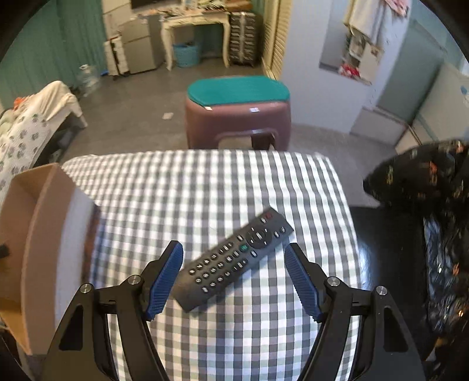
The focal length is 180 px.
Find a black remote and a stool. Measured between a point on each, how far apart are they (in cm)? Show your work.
Black remote: pixel (201, 279), depth ≈ 16.7 cm
Stool: pixel (223, 107), depth ≈ 43.3 cm
Difference in the image plane ≈ 31.7 cm
Depth difference = 43.3 − 16.7 = 26.6 cm
Total distance = √(difference in the image plane² + depth difference²) = √(31.7² + 26.6²) = 41.4 cm
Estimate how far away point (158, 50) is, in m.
1.642
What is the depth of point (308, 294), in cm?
7.1
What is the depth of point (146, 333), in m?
0.044
